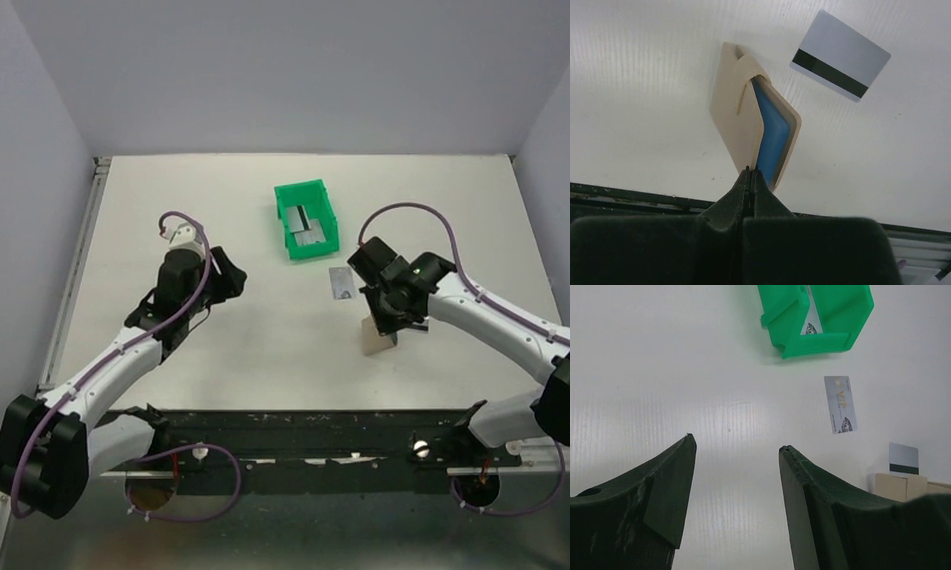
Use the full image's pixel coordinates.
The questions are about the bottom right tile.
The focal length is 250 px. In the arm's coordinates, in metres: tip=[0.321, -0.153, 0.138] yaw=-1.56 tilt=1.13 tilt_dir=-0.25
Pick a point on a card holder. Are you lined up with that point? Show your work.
Card holder: at (899, 487)
Spot straight below the gripper: (683, 457)
Error right in the picture ≈ 0.278 m
Error up in the picture ≈ -0.036 m
Picture right, in the arm's axes = (cos(yaw), sin(yaw)) = (cos(-1.56), sin(-1.56)) = (0.011, -1.000)
Picture up, in the arm's axes = (-sin(yaw), cos(yaw)) = (1.000, 0.011)
Move = error right × picture right + error up × picture up = 0.278 × (0.011, -1.000) + (-0.036) × (1.000, 0.011) = (-0.033, -0.278) m
Target = tip + move = (0.321, -0.153) + (-0.033, -0.278) = (0.288, -0.431) m
Length of the move = √((-0.033)² + (-0.278)²) = 0.280 m
Lined up (within 0.02 m)? 0.280 ≥ 0.02, so no
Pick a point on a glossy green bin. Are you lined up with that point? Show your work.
Glossy green bin: at (842, 301)
Spot straight below the gripper: (683, 457)
Error right in the picture ≈ 0.191 m
Error up in the picture ≈ 0.212 m
Picture right, in the arm's axes = (cos(yaw), sin(yaw)) = (cos(-1.56), sin(-1.56)) = (0.011, -1.000)
Picture up, in the arm's axes = (-sin(yaw), cos(yaw)) = (1.000, 0.011)
Move = error right × picture right + error up × picture up = 0.191 × (0.011, -1.000) + 0.212 × (1.000, 0.011) = (0.214, -0.189) m
Target = tip + move = (0.321, -0.153) + (0.214, -0.189) = (0.535, -0.342) m
Length of the move = √(0.214² + (-0.189)²) = 0.286 m
Lined up (within 0.02 m)? 0.286 ≥ 0.02, so no
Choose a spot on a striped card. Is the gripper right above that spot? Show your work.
Striped card: at (903, 458)
Spot straight below the gripper: (683, 457)
Error right in the picture ≈ 0.379 m
Error up in the picture ≈ 0.005 m
Picture right, in the arm's axes = (cos(yaw), sin(yaw)) = (cos(-1.56), sin(-1.56)) = (0.011, -1.000)
Picture up, in the arm's axes = (-sin(yaw), cos(yaw)) = (1.000, 0.011)
Move = error right × picture right + error up × picture up = 0.379 × (0.011, -1.000) + 0.005 × (1.000, 0.011) = (0.009, -0.379) m
Target = tip + move = (0.321, -0.153) + (0.009, -0.379) = (0.330, -0.532) m
Length of the move = √(0.009² + (-0.379)²) = 0.379 m
Lined up (within 0.02 m)? 0.379 ≥ 0.02, so no
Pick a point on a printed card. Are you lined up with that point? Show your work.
Printed card: at (840, 404)
Spot straight below the gripper: (683, 457)
Error right in the picture ≈ 0.229 m
Error up in the picture ≈ 0.083 m
Picture right, in the arm's axes = (cos(yaw), sin(yaw)) = (cos(-1.56), sin(-1.56)) = (0.011, -1.000)
Picture up, in the arm's axes = (-sin(yaw), cos(yaw)) = (1.000, 0.011)
Move = error right × picture right + error up × picture up = 0.229 × (0.011, -1.000) + 0.083 × (1.000, 0.011) = (0.086, -0.228) m
Target = tip + move = (0.321, -0.153) + (0.086, -0.228) = (0.407, -0.381) m
Length of the move = √(0.086² + (-0.228)²) = 0.244 m
Lined up (within 0.02 m)? 0.244 ≥ 0.02, so no
